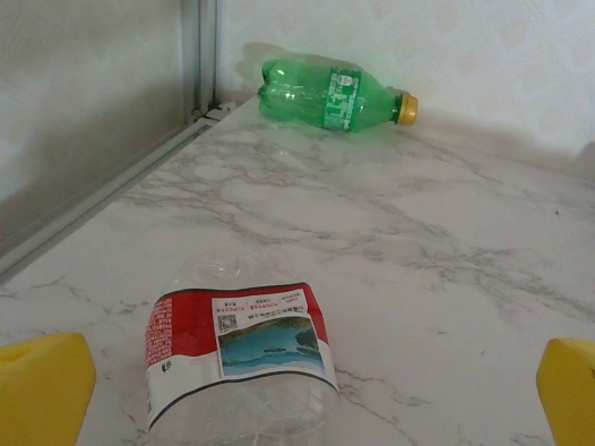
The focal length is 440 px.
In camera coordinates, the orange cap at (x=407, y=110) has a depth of 447 mm.
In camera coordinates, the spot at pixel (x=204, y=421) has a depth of 193 mm.
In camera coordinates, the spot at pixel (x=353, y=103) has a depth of 432 mm.
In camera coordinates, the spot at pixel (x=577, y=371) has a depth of 81 mm.
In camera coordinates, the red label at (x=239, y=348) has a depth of 198 mm.
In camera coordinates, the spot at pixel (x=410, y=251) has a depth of 317 mm.
